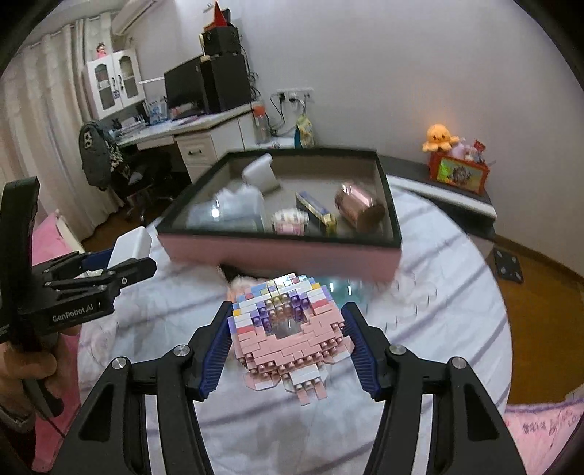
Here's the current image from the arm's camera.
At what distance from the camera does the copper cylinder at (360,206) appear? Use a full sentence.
In camera coordinates, the copper cylinder at (360,206) has a depth of 24.3 cm.

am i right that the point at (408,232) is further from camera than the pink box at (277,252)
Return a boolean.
true

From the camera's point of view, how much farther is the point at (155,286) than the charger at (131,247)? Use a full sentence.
Subtracting the depth of the charger at (131,247) from that of the point at (155,286) gives 7.8 cm.

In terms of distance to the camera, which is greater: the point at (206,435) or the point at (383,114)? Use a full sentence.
Between the point at (206,435) and the point at (383,114), the object deeper in the scene is the point at (383,114).

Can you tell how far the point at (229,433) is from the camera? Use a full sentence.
The image puts the point at (229,433) at a depth of 13.0 cm.

